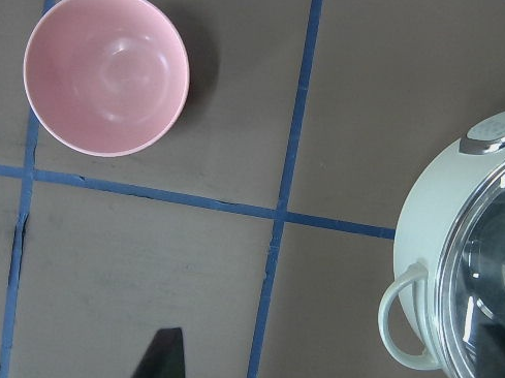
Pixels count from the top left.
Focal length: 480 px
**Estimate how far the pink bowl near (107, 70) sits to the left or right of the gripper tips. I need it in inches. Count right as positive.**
-6.9

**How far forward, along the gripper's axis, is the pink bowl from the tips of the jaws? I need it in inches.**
11.2

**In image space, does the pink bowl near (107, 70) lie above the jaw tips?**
yes

